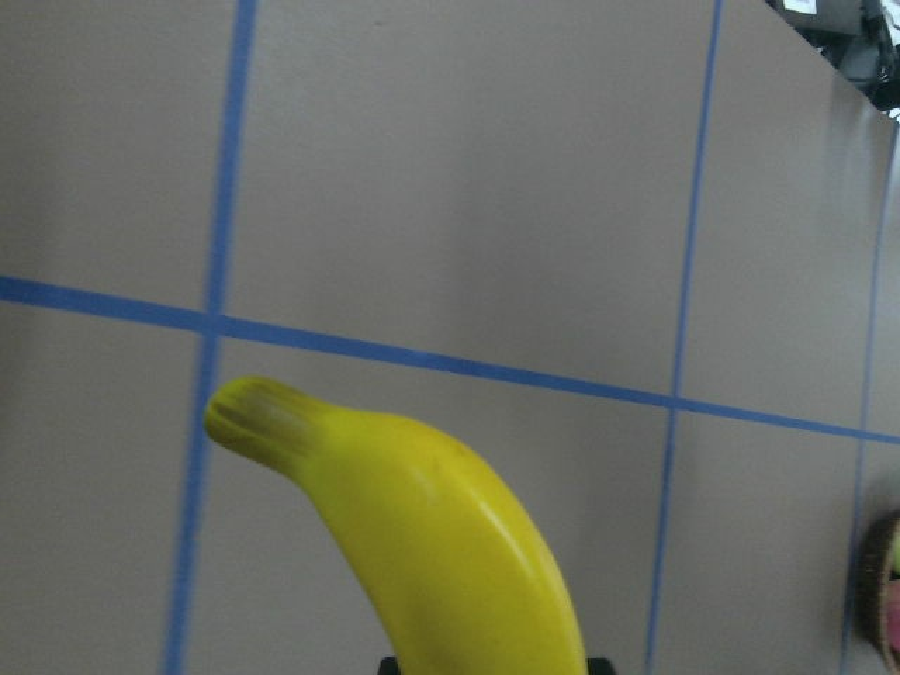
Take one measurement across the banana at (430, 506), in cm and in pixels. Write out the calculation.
Real span ≈ 3.5 cm
Opposite edges: (353, 570), (485, 463)
Apparent span = √((485 - 353)² + (570 - 463)²) = 170 px
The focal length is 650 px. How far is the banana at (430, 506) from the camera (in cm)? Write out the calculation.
Distance from the camera = focal length · real span / apparent span = 650 · 3.5 / 170 = 13.4 cm
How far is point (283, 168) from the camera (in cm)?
34.3
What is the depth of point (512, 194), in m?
0.44
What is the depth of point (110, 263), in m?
0.30
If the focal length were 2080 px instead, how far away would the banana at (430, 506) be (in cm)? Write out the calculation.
Distance from the camera = focal length · real span / apparent span = 2080 · 3.5 / 170 = 42.8 cm
